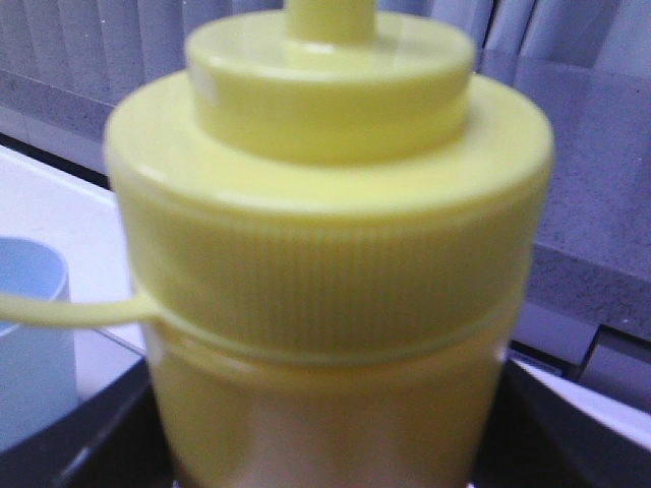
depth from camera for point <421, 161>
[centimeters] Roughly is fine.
That's 6 centimeters.
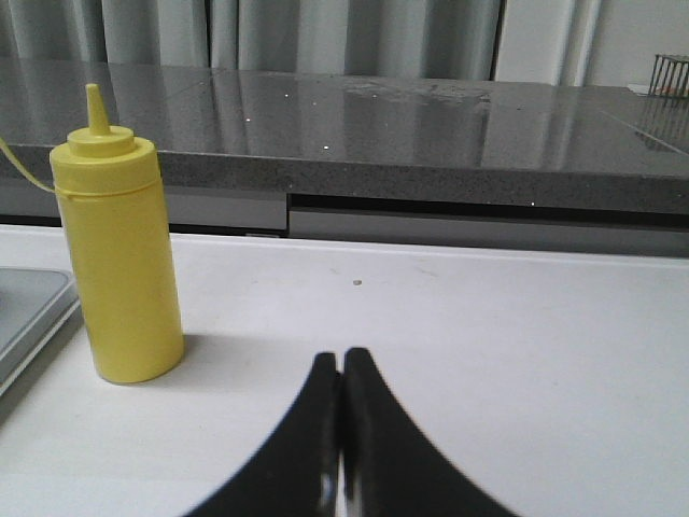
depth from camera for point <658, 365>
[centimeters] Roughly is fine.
That's 42 centimeters.
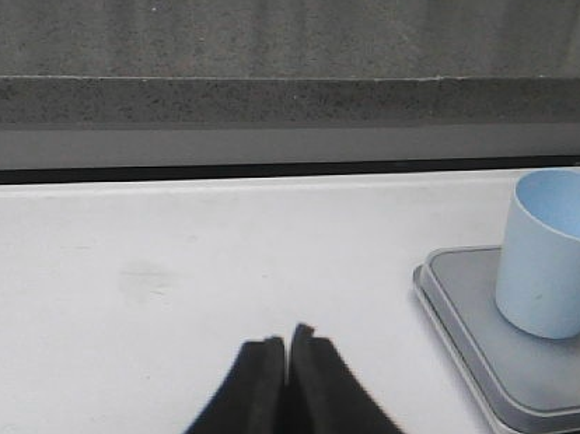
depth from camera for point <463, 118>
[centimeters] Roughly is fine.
That's 61 centimeters.
